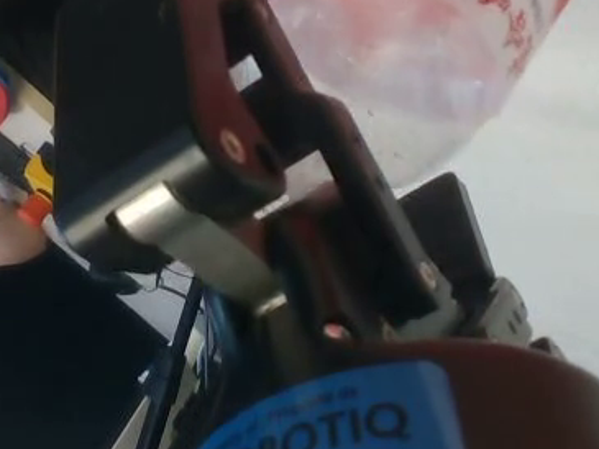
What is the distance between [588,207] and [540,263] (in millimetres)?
102

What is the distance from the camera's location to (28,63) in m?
1.293

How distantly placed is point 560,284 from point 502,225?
6.4 cm

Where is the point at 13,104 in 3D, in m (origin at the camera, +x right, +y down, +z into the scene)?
(-0.374, -0.158, 1.282)

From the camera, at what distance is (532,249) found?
0.676 meters

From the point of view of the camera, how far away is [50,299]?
3.038 m

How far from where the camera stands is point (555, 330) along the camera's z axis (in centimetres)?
77.0

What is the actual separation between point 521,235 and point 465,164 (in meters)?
0.073

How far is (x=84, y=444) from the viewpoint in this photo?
2823 millimetres

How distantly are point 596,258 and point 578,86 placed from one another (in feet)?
0.562

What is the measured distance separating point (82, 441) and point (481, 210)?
2.370m

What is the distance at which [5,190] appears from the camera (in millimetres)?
1709

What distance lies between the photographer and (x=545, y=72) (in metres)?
0.503

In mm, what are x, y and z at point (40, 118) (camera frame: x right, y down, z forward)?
(-339, -139, 1283)

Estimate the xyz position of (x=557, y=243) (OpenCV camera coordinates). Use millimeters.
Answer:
(161, 12, 649)

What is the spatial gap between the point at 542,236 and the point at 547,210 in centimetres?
3.7

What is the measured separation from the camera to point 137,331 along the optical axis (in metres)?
2.748

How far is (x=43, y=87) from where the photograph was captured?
1273 millimetres
